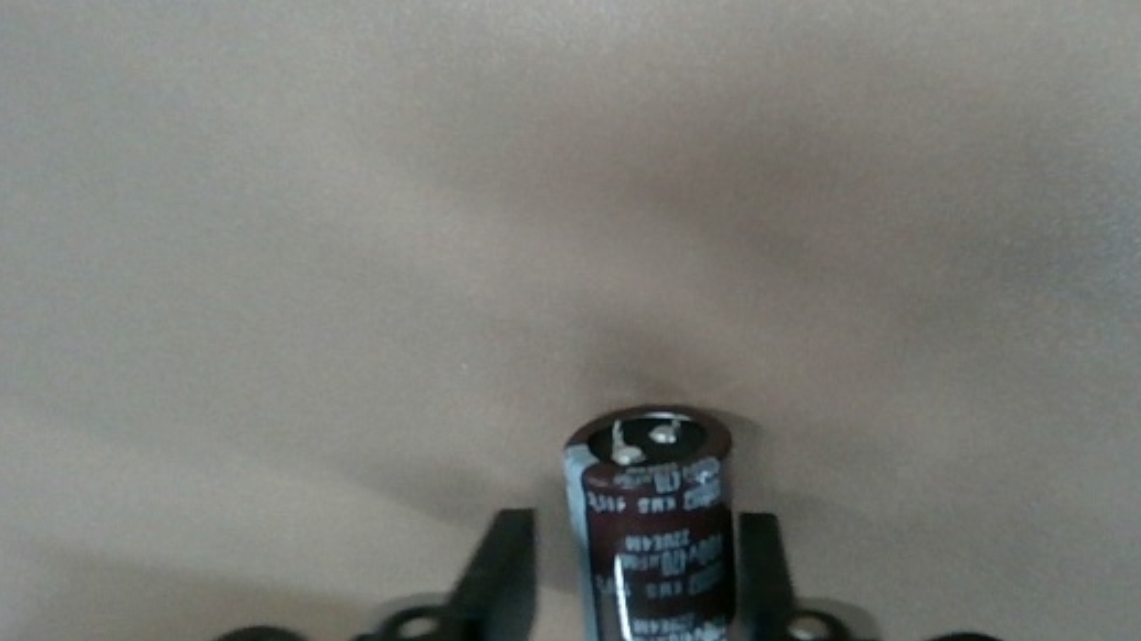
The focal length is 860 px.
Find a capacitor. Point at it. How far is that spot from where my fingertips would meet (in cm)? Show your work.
Where the fingertips would meet: at (631, 589), depth: about 16.4 cm
Capacitor: at (650, 553), depth: about 13.9 cm
Ahead = object depth - fingertip depth = 13.9 - 16.4 = -2.5 cm
Right of the fingertips: about 0.5 cm
Down from the fingertips: about -1.5 cm
Distance = sqrt(ahead^2 + right^2 + down^2) = sqrt((-2.5)^2 + 0.5^2 + (-1.5)^2) = 3.0 cm
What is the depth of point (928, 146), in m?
0.150
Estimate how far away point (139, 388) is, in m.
0.172
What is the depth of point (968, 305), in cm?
15.7
